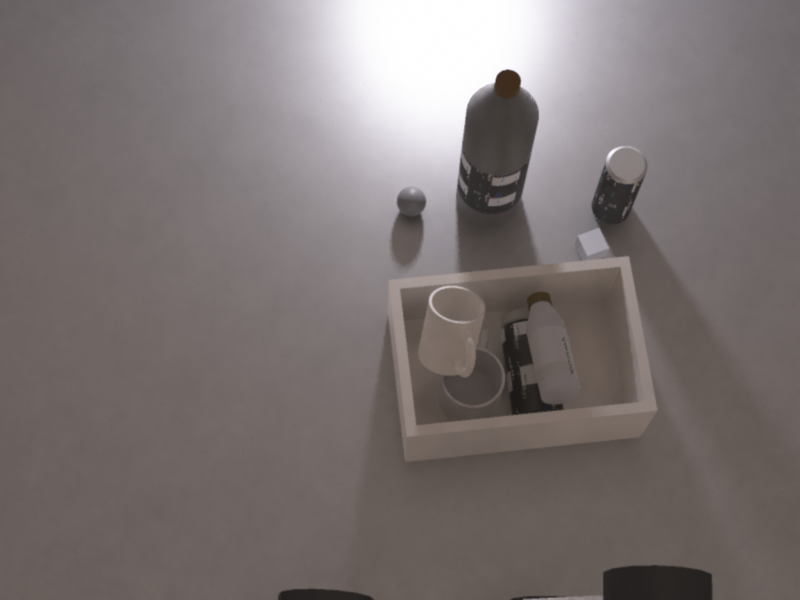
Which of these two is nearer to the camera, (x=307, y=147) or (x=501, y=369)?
(x=501, y=369)

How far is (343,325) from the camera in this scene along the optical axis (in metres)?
1.779

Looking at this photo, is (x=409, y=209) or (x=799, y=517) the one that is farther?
(x=409, y=209)

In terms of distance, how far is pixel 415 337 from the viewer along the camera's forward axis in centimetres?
177.1

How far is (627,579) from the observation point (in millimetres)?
1231

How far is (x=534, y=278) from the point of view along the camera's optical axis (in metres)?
1.688

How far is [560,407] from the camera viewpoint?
1.686 metres

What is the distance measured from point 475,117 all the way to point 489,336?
1.017ft

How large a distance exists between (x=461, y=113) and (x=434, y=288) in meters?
0.326

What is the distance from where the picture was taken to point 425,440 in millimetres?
1627

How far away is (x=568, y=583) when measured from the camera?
1663 mm

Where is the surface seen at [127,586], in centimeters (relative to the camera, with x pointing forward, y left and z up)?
(165.5, 33.1, -34.8)

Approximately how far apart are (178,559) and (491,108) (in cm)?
66.5

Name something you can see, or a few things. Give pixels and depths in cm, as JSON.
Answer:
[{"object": "can", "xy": [619, 185], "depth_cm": 172.1}]

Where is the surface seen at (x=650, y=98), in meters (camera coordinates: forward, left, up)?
(1.905, -0.350, 0.282)

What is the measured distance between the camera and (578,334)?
1.775 meters

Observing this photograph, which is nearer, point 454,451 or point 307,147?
point 454,451

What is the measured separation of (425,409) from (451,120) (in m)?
0.419
